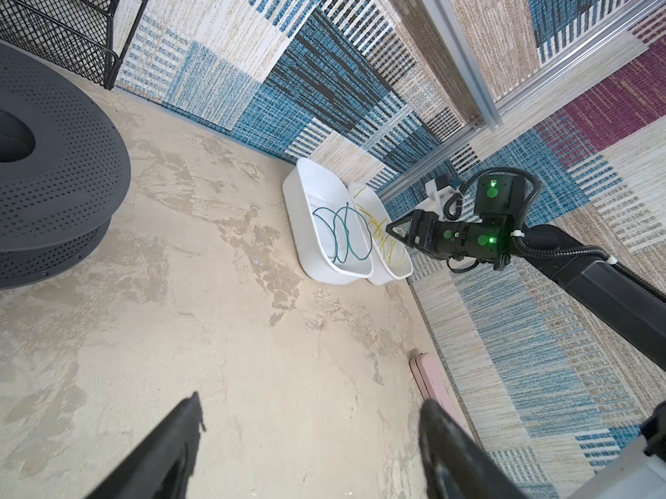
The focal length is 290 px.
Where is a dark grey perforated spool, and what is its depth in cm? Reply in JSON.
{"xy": [18, 166], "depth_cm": 23.8}
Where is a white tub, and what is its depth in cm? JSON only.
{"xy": [316, 245], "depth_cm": 48.9}
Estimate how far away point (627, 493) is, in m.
0.349
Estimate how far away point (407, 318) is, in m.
0.742
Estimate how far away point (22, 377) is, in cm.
23.0
